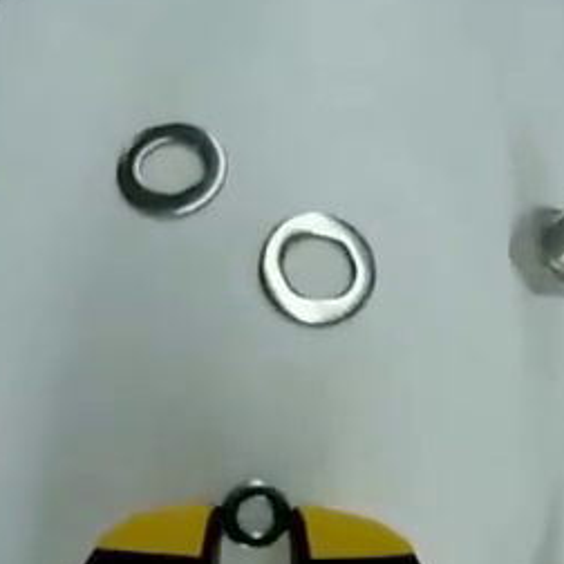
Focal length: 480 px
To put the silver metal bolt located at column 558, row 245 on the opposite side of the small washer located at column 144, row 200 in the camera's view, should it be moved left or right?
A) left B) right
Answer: A)
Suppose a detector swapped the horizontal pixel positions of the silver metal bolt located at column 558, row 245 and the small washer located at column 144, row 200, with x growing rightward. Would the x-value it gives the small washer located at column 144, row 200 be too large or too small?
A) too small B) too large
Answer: B)
